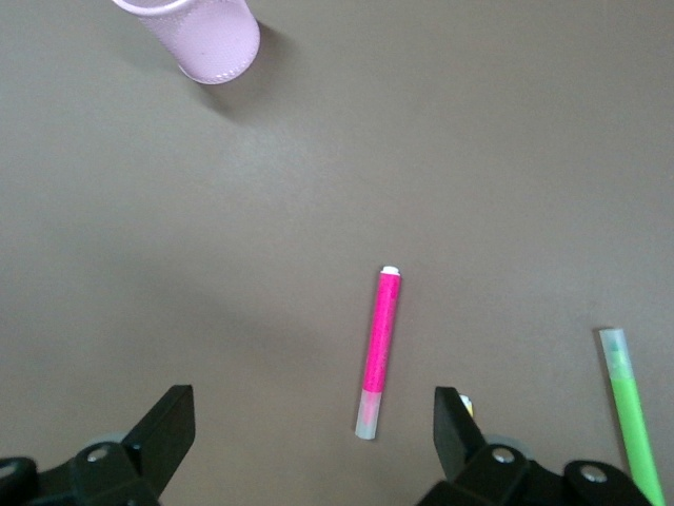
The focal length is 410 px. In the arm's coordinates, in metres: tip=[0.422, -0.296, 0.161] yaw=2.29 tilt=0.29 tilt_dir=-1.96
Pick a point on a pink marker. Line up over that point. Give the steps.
Pink marker: pixel (378, 348)
Going straight down, the gripper lands at: (355, 370)
Offset right in the picture ≈ 0.019 m
Offset up in the picture ≈ 0.018 m
Picture right, in the arm's axes = (cos(yaw), sin(yaw)) = (cos(2.29), sin(2.29)) = (-0.659, 0.752)
Picture up, in the arm's axes = (-sin(yaw), cos(yaw)) = (-0.752, -0.659)
Move = offset right × picture right + offset up × picture up = 0.019 × (-0.659, 0.752) + 0.018 × (-0.752, -0.659) = (-0.026, 0.002) m
Goal = tip + move = (0.422, -0.296) + (-0.026, 0.002) = (0.396, -0.294) m
Length of the move = √((-0.026)² + 0.002²) = 0.026 m
Lined up before the move (within 0.02 m)? 0.026 ≥ 0.02, so no
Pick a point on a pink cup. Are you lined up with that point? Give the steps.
Pink cup: pixel (200, 38)
Going straight down, the gripper lands at: (355, 370)
Offset right in the picture ≈ -0.103 m
Offset up in the picture ≈ 0.248 m
Picture right, in the arm's axes = (cos(yaw), sin(yaw)) = (cos(2.29), sin(2.29)) = (-0.659, 0.752)
Picture up, in the arm's axes = (-sin(yaw), cos(yaw)) = (-0.752, -0.659)
Move = offset right × picture right + offset up × picture up = -0.103 × (-0.659, 0.752) + 0.248 × (-0.752, -0.659) = (-0.119, -0.241) m
Goal = tip + move = (0.422, -0.296) + (-0.119, -0.241) = (0.303, -0.537) m
Length of the move = √((-0.119)² + (-0.241)²) = 0.269 m
Lined up (within 0.02 m)? 0.269 ≥ 0.02, so no
